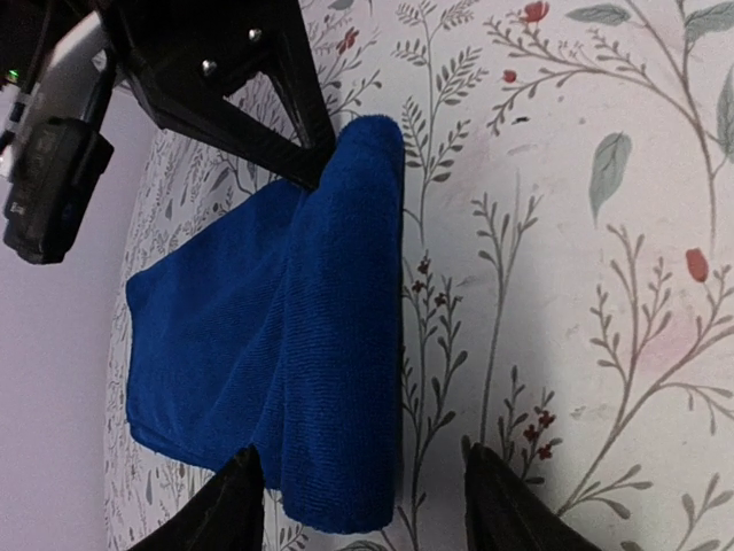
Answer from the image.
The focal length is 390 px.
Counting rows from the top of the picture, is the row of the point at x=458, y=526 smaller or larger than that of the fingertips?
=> Larger.
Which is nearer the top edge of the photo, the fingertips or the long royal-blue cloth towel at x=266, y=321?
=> The long royal-blue cloth towel at x=266, y=321.
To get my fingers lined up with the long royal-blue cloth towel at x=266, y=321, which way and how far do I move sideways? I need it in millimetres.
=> 41 millimetres left.
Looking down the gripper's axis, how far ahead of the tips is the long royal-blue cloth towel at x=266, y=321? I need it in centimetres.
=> 7.1 centimetres.
